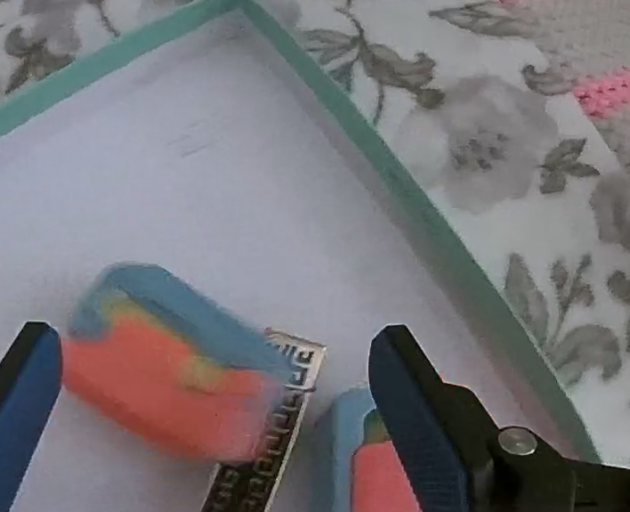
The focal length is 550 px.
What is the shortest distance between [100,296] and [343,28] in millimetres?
157

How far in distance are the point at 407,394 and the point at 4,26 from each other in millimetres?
257

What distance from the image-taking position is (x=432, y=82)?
0.223m

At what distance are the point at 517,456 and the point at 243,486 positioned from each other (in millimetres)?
100

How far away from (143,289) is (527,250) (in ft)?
0.459

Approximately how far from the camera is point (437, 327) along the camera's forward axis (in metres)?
0.187

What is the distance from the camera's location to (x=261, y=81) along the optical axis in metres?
0.217

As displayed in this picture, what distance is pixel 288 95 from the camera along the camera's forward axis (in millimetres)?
215

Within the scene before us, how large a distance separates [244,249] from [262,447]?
0.233 ft

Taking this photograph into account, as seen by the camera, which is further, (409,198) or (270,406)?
(409,198)

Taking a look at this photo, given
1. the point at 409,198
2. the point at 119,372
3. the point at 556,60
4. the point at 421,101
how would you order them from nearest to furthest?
1. the point at 119,372
2. the point at 409,198
3. the point at 421,101
4. the point at 556,60

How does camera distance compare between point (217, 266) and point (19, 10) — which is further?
point (19, 10)

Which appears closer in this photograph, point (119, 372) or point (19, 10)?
point (119, 372)

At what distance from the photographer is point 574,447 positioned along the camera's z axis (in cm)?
15.7

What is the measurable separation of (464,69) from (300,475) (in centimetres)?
17.5

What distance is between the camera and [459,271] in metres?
0.179

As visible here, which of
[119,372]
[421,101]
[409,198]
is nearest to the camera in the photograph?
[119,372]

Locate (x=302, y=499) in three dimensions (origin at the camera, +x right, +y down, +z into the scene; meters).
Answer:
(-0.001, 0.079, 0.167)

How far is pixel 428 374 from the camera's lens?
100mm

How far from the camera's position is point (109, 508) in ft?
0.536

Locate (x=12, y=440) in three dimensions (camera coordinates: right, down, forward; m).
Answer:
(-0.050, 0.034, 0.081)

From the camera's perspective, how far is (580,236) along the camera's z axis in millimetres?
202

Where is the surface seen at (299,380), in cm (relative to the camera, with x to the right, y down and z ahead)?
(-0.4, 3.8, 16.7)
